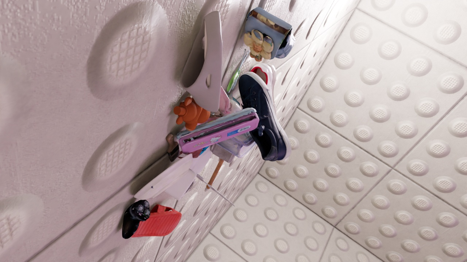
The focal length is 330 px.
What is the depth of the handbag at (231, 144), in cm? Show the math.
Edges: (208, 121), (254, 145)
Real size parallel to the image plane ≈ 16.2 cm
Size in pixels = √((254 - 208)² + (145 - 121)²) = 52 px
Depth = focal length × real size / size in pixels = 330 × 16.2 / 52 = 102.8 cm
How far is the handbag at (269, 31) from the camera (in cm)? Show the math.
Edges: (259, 7), (259, 61)
Real size parallel to the image plane ≈ 14.0 cm
Size in pixels = 61 - 7 = 54 px
Depth = focal length × real size / size in pixels = 330 × 14.0 / 54 = 85.6 cm
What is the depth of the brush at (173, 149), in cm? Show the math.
Edges: (169, 133), (175, 160)
Real size parallel to the image plane ≈ 7.1 cm
Size in pixels = √((175 - 169)² + (160 - 133)²) = 28 px
Depth = focal length × real size / size in pixels = 330 × 7.1 / 28 = 83.7 cm
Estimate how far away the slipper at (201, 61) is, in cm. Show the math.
Edges: (215, 10), (207, 110)
Real size parallel to the image plane ≈ 19.8 cm
Size in pixels = √((215 - 207)² + (110 - 10)²) = 100 px
Depth = focal length × real size / size in pixels = 330 × 19.8 / 100 = 65.3 cm
